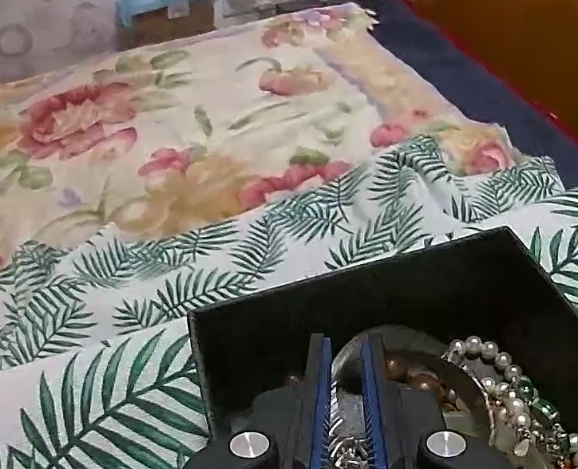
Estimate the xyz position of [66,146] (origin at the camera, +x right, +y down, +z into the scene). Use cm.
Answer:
(-43.4, -16.7, 87.4)

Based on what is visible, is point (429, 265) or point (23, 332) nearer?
point (429, 265)

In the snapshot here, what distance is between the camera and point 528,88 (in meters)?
1.446

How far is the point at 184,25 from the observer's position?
5.217ft

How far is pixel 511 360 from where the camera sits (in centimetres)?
18.9

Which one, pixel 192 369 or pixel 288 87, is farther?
pixel 288 87

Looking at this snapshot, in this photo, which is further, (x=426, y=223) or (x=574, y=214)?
(x=426, y=223)

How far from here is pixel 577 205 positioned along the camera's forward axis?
0.866ft

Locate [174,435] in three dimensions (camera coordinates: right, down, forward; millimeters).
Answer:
(-49, 83, 188)

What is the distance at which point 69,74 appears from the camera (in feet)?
3.573

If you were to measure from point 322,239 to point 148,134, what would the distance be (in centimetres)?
45.3

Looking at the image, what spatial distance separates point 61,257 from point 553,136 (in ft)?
2.778

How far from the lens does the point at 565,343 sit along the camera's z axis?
0.510 feet

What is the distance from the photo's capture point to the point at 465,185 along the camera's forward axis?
2.276ft

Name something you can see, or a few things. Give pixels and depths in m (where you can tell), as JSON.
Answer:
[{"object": "black jewelry box", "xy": [476, 275], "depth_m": 0.187}, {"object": "silver bangle", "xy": [348, 451]}]

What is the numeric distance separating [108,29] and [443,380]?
194.1 centimetres

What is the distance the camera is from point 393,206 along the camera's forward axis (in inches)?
22.82

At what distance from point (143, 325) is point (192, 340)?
38.1 cm
